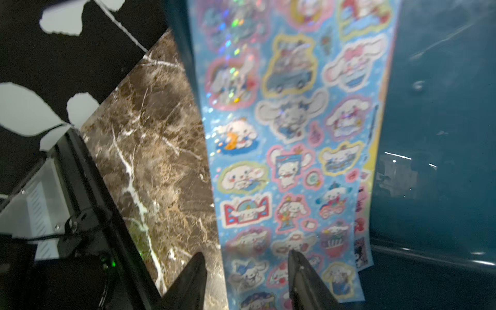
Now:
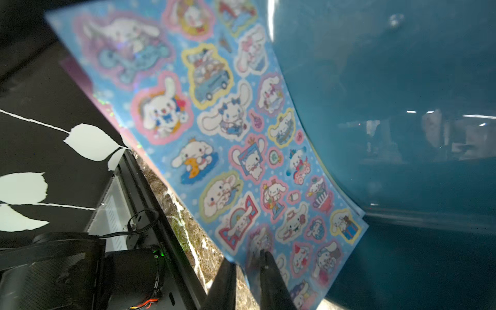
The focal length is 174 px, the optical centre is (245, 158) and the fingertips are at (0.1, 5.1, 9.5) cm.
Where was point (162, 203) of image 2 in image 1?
[118, 201]
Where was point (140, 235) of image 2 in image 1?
[83, 239]
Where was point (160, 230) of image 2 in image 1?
[112, 234]
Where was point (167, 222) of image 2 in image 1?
[122, 225]
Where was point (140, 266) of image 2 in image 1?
[84, 277]
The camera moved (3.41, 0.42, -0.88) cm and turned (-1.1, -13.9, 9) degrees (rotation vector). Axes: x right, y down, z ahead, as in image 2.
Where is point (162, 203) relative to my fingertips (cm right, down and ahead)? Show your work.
Match in image 1: (118, 201)
Lens distortion: small
With the camera's turn undone = (118, 201) rotated by (1.1, 13.9, -9) degrees = (181, 206)
Parallax in x = 181 - 162 = 19 px
Pixels from centre = 181 - 245 = -64 px
Depth = (focal length * move right - pixels from centre * move ahead) / parallax = (174 * 3.41 - (-64) * (-0.88)) / 19 = (593.34 - 56.32) / 19 = 537.02 / 19 = 28.3 cm
Right of the camera ≈ -13.6 cm
Down from the camera ≈ 6.7 cm
From the fingertips = (right, down, depth) - fingertips = (-13.6, 6.7, 28.3) - (0.1, 5.1, 9.5) = (-13.7, 1.6, 18.8) cm
Would closing now pinch that exact spot? no
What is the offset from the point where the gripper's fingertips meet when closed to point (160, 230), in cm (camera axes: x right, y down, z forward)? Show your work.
Match in image 1: (112, 234)
Lens distortion: small, but non-square pixels can throw off triangulation
Estimated depth ≈ 27.1 cm
Right of the camera ≈ -13.2 cm
Down from the camera ≈ 10.4 cm
From the fingertips = (right, down, depth) - fingertips = (-13.2, 10.4, 27.1) - (0.1, 5.1, 9.5) = (-13.3, 5.3, 17.6) cm
Would closing now pinch that exact spot? no
